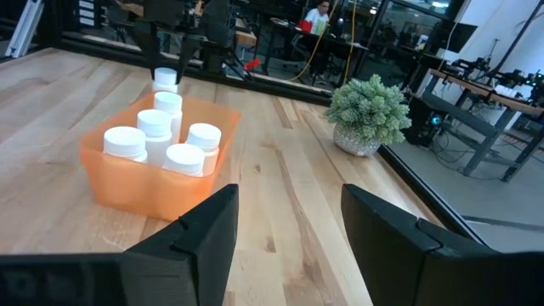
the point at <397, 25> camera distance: 131.1 inches
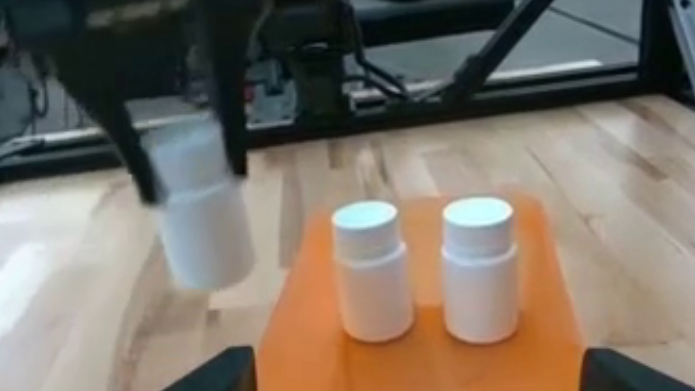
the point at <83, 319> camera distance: 17.4 inches
